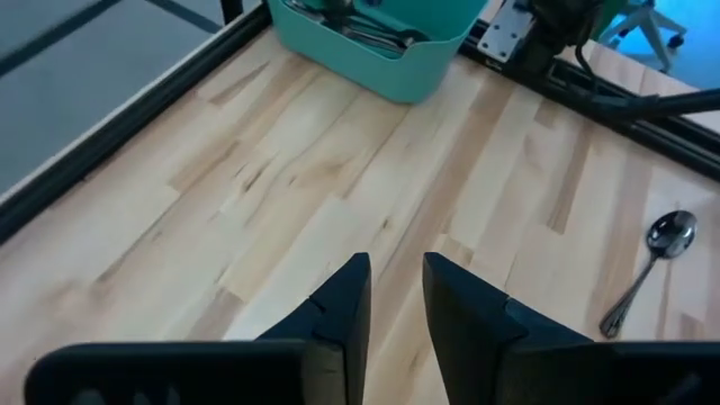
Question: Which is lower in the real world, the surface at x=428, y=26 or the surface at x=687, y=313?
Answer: surface at x=687, y=313

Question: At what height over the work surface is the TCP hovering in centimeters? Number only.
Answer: 26.5

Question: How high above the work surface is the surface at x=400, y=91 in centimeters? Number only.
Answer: 2.7

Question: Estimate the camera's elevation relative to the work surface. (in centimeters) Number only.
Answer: 36.9

